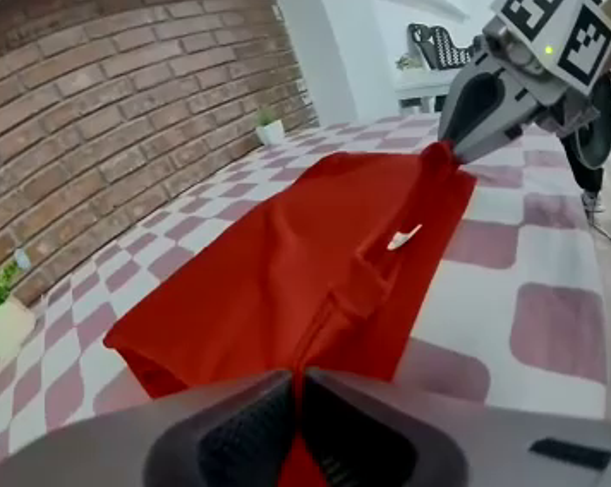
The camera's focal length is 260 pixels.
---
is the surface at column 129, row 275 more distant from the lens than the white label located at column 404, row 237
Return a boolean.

True

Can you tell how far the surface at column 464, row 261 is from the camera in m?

0.193 m

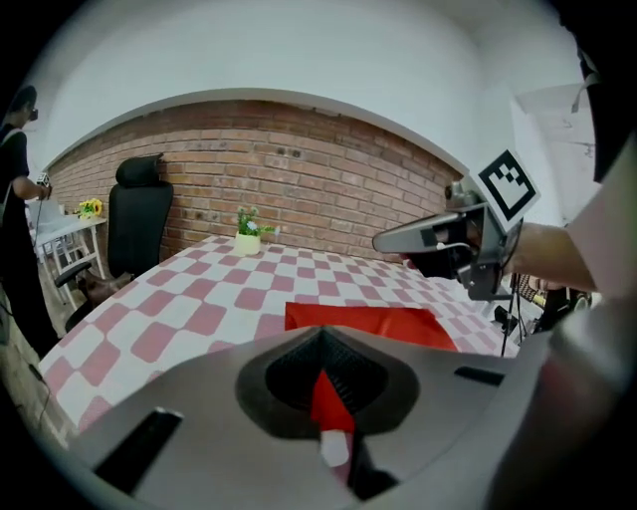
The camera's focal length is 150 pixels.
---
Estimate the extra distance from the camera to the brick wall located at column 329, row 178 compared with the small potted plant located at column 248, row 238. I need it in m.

0.131 m

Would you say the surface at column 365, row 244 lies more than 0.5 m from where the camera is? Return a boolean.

True

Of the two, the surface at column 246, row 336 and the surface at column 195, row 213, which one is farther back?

The surface at column 195, row 213

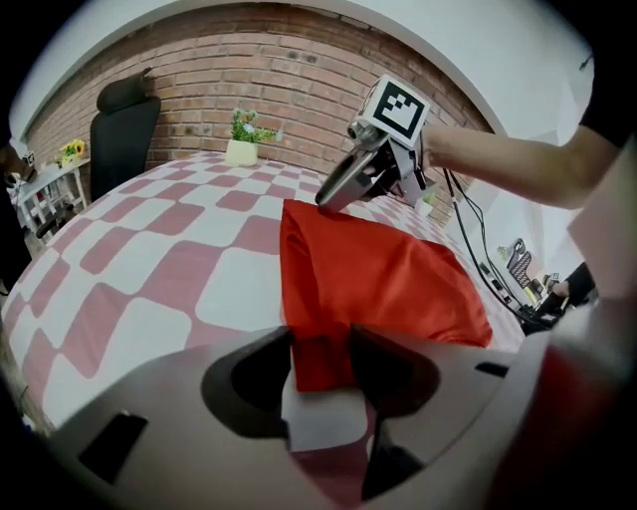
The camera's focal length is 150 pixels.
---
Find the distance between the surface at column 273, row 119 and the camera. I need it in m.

0.459 m

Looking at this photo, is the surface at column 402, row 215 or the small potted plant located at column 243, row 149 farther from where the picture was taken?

The surface at column 402, row 215

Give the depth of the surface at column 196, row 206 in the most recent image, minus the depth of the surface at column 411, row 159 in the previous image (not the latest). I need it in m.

-0.458 m

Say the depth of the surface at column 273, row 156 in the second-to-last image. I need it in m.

0.598 m

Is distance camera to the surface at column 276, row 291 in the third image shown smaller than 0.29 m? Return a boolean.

True

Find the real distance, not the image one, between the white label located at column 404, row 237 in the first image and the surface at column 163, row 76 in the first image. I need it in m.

0.747 m

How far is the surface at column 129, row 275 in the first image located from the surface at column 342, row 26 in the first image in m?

1.068 m

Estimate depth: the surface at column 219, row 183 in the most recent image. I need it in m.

0.281 m

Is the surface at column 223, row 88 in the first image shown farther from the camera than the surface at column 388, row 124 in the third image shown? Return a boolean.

True

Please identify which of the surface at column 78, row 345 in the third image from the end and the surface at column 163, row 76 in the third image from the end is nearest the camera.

The surface at column 78, row 345 in the third image from the end

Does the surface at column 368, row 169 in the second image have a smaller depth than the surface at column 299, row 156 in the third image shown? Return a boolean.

False

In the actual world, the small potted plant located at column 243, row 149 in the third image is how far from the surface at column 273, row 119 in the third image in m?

0.225 m

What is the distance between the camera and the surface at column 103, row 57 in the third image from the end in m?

0.453 m

